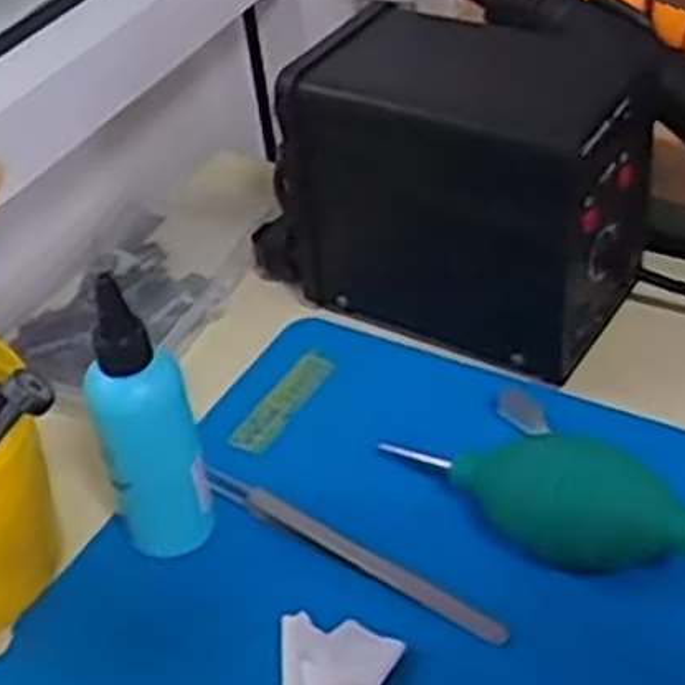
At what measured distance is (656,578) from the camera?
46.9 centimetres

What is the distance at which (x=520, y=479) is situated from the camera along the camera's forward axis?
0.481 m

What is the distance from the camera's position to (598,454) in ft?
1.558

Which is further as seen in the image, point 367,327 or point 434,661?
point 367,327

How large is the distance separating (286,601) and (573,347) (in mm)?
184

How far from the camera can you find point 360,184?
1.830 feet

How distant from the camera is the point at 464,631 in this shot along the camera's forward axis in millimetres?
462

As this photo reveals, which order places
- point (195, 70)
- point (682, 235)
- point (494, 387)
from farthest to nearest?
point (195, 70) → point (682, 235) → point (494, 387)

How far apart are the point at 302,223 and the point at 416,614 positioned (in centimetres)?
21.7

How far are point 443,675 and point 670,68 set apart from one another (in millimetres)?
301

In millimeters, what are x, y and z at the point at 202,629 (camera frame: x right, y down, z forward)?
(-57, 117, 480)

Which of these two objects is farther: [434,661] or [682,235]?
[682,235]

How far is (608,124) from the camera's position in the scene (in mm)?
509

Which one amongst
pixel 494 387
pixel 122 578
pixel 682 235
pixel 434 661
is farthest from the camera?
pixel 682 235

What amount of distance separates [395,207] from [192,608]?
0.206 meters

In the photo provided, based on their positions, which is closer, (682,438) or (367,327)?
(682,438)

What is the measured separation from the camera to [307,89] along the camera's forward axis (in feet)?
1.763

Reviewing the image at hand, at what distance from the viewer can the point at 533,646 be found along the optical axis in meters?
0.454

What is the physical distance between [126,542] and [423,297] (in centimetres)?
18.7

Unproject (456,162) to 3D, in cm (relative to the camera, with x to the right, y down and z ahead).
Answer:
(5.1, -8.0, 51.9)

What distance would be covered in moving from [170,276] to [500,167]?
22.7 centimetres

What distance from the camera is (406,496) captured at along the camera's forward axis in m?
0.521

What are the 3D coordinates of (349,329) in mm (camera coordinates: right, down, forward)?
(3, -7, 608)
